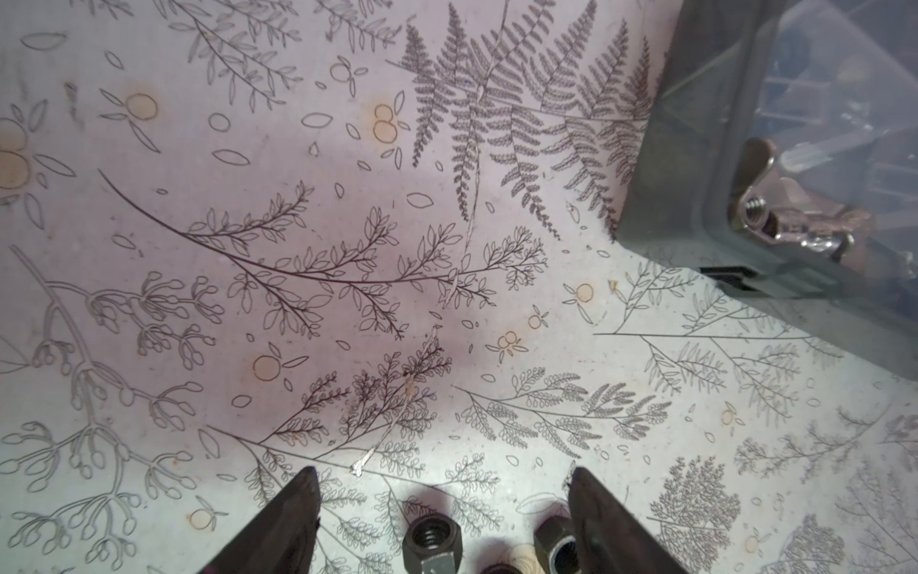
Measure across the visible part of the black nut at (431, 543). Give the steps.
True size ~ 2.2 cm
Opposite edges: (402, 543), (462, 543)
Size in pixels = 462 - 402 = 60 px
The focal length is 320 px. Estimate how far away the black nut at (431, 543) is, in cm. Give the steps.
Depth = focal length * true size / size in pixels = 320 * 2.2 / 60 = 11.7 cm
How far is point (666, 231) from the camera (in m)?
0.121
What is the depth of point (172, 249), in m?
0.110
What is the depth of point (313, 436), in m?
0.123
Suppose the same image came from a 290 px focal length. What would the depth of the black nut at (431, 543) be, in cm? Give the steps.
Depth = focal length * true size / size in pixels = 290 * 2.2 / 60 = 10.6 cm
